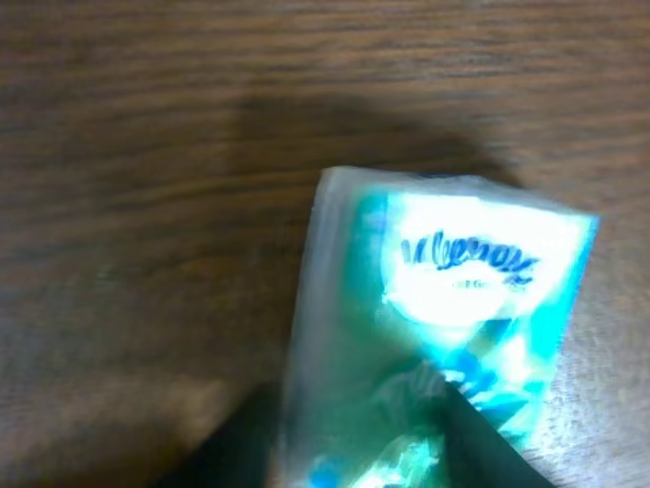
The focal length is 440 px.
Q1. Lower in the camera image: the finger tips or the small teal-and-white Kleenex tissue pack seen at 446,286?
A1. the finger tips

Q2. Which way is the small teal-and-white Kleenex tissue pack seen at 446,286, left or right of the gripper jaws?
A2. right

